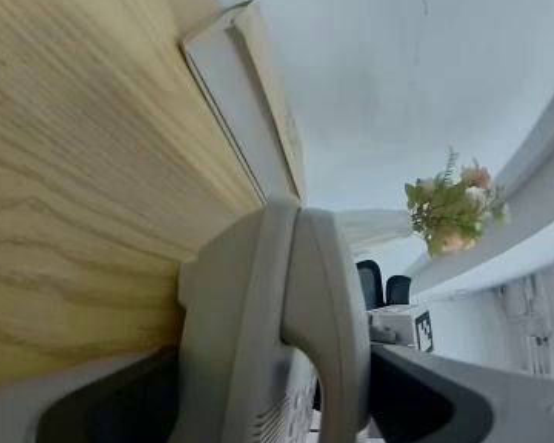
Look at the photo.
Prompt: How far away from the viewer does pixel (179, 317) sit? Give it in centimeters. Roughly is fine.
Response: ~12 cm

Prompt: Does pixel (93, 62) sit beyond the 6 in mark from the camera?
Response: no

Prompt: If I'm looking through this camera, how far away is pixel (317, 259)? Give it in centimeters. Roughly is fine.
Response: ~7 cm

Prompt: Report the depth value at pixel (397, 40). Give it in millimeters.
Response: ~259 mm

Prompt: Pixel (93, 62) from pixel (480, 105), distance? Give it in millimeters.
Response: ~553 mm

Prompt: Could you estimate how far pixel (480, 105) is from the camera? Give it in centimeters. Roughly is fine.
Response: ~33 cm

